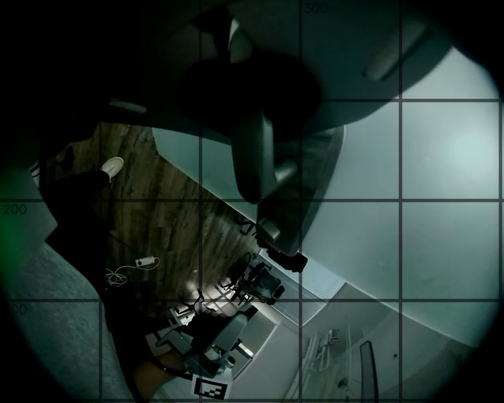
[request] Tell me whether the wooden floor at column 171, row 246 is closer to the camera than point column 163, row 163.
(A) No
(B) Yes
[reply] (A)
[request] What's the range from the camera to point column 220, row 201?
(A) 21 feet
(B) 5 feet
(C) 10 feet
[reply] (B)
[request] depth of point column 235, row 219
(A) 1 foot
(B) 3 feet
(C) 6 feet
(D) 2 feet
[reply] (C)
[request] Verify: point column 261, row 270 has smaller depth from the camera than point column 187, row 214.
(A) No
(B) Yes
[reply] (A)
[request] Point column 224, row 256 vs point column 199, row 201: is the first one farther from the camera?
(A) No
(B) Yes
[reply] (B)
